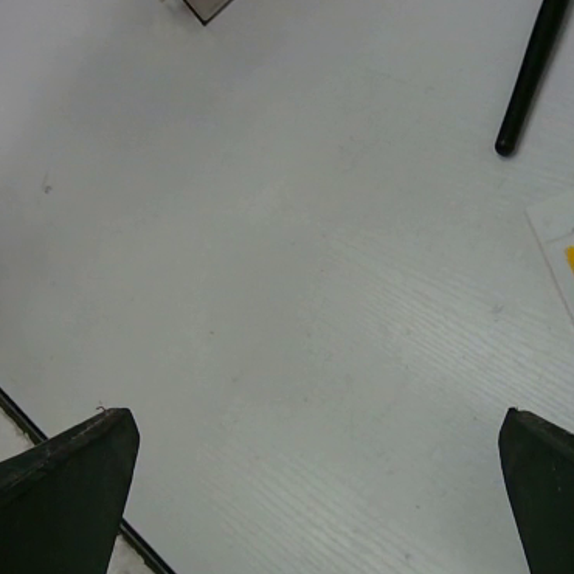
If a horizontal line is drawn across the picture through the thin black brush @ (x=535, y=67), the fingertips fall below it.
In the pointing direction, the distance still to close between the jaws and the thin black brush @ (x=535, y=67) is 241 mm.
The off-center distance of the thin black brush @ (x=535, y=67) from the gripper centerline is 117 mm right.
